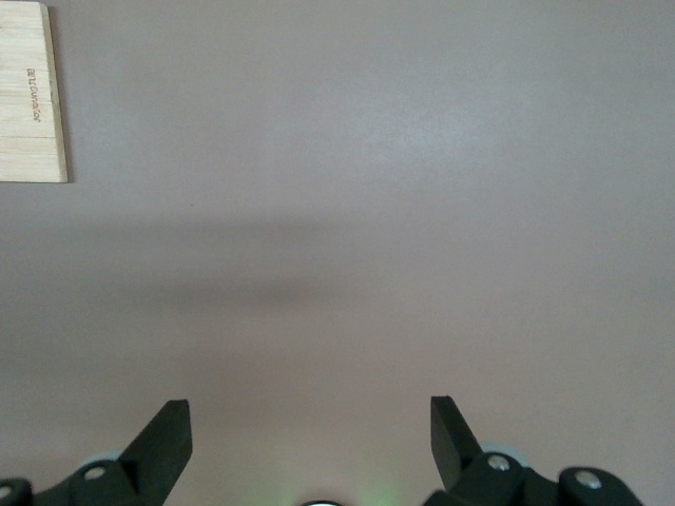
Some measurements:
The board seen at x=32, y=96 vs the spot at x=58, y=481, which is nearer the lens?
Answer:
the board seen at x=32, y=96
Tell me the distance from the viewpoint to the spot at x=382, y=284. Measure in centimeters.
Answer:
approx. 63 centimeters
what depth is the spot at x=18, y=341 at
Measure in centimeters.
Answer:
approx. 66 centimeters
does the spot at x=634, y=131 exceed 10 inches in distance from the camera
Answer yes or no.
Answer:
yes
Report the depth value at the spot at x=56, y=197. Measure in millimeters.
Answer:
approx. 611 millimeters
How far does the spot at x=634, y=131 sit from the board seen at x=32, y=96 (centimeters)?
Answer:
approx. 85 centimeters
